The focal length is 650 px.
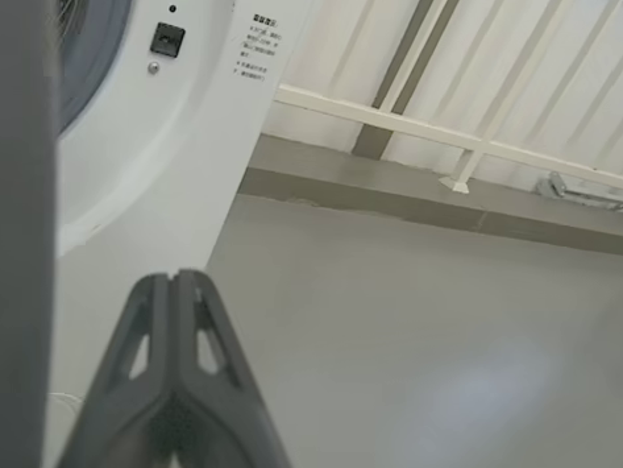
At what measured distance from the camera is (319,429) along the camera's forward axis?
34.43 inches

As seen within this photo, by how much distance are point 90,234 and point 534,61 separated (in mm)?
1290

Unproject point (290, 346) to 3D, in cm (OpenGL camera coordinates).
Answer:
(-3.5, -16.7, -100.5)

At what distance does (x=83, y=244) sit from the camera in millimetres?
471

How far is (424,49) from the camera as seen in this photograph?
4.696 feet

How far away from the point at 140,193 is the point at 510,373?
0.892 metres

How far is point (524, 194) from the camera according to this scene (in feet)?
6.071

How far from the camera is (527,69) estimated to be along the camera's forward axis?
152.2cm

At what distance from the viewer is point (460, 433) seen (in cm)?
99.6

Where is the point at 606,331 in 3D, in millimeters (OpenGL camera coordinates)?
(602, -199, -1512)

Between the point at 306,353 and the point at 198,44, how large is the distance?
64.7 cm

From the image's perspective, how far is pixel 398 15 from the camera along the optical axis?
53.61 inches

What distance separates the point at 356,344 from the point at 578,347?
21.54 inches

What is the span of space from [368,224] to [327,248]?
0.208 metres

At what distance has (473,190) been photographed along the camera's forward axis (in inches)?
68.38

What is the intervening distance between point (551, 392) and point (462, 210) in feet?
1.795

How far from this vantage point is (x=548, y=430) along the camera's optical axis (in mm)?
1100

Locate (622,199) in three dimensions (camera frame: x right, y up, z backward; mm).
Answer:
(864, 102, -2032)
